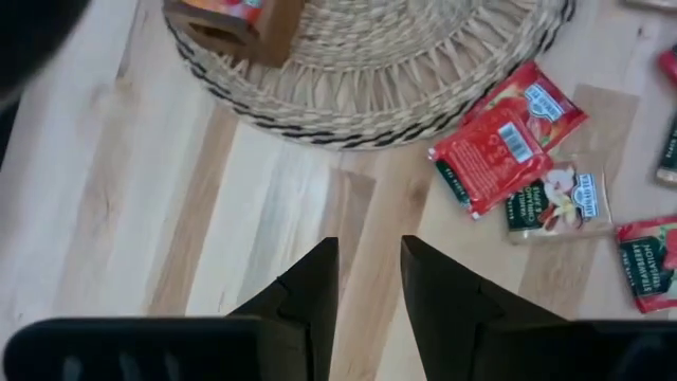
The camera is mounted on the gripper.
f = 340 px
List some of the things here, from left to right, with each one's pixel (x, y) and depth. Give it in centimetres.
brown wooden box: [267, 41], 25.7 cm
woven straw placemat: [359, 74], 28.7 cm
red tea packet: [488, 161], 26.4 cm
red tea packet: [549, 114], 25.9 cm
beige tea packet: [570, 200], 26.0 cm
red tea packet: [647, 248], 25.3 cm

